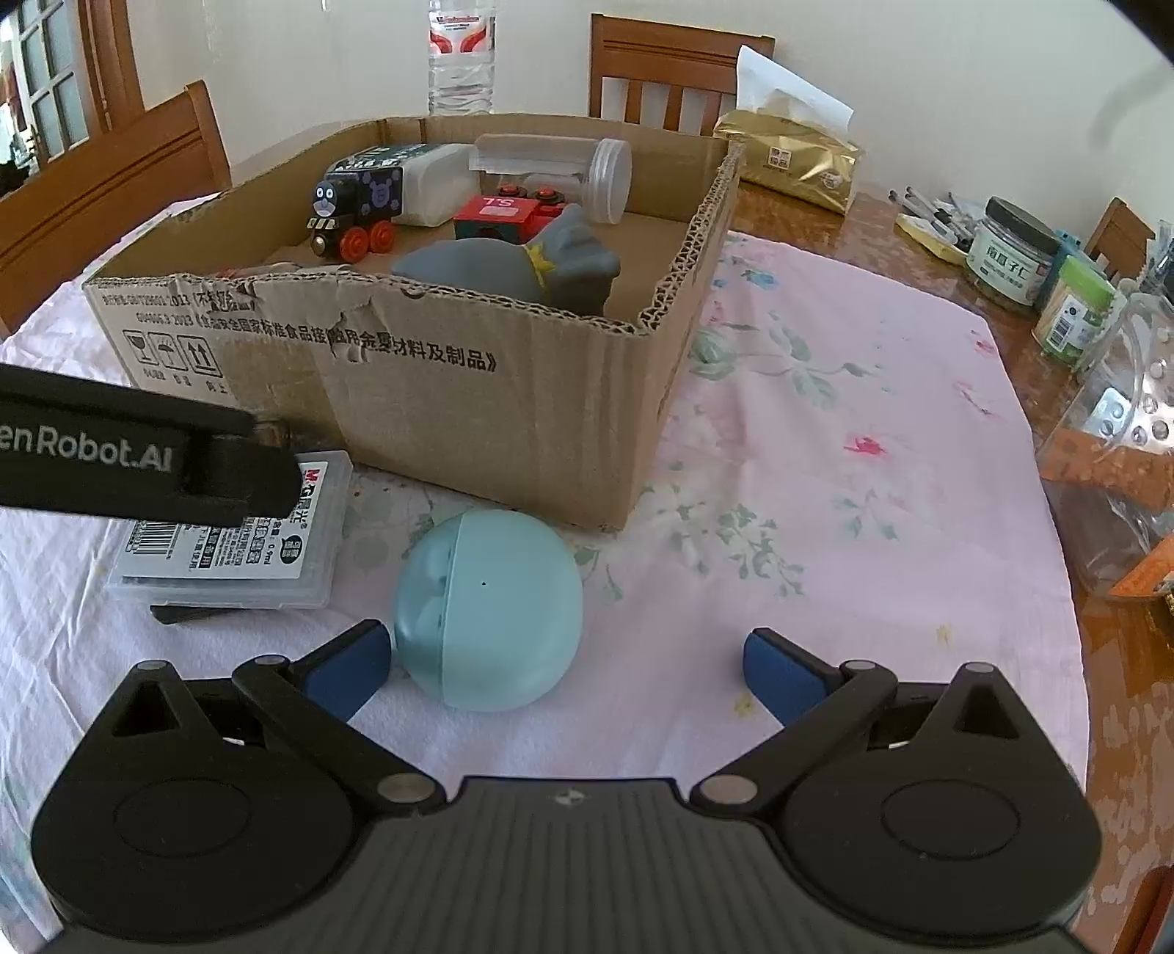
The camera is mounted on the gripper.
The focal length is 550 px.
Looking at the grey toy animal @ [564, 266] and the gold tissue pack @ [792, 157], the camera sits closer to the grey toy animal.
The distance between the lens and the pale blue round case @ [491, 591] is 14 centimeters.
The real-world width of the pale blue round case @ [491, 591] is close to 5 centimeters.
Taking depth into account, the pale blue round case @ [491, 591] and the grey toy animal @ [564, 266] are 11 centimeters apart.
